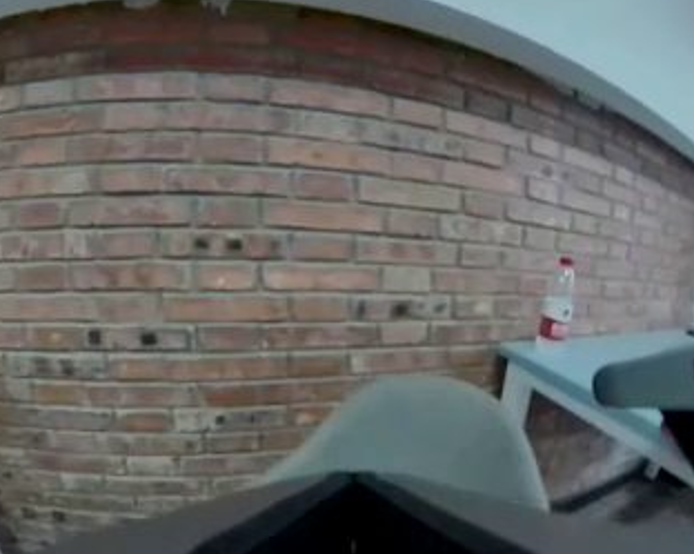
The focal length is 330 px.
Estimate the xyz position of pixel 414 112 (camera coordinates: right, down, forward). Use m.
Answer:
(0.138, -0.340, 0.656)

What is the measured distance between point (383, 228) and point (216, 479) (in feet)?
2.13

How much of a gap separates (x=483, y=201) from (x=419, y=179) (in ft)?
0.55

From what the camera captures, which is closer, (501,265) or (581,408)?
(581,408)

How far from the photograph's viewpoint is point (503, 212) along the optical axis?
0.74 metres

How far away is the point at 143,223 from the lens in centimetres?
54.6

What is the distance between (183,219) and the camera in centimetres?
56.5

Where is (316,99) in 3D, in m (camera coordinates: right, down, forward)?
(-0.056, -0.338, 0.603)

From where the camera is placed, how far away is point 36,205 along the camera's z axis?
0.49 metres

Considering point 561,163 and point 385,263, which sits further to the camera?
point 561,163

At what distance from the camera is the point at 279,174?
0.60 meters

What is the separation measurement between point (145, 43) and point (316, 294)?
0.58 meters

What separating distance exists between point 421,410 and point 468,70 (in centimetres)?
71.2

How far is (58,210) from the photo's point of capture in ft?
1.64

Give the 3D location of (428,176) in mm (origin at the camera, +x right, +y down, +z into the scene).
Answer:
(167, -209, 680)

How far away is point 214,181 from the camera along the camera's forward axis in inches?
22.56

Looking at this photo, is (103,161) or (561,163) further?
(561,163)

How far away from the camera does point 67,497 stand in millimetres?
539

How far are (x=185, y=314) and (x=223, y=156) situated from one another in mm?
296

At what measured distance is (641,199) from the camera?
890 mm

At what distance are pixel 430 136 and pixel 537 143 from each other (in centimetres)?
30.5
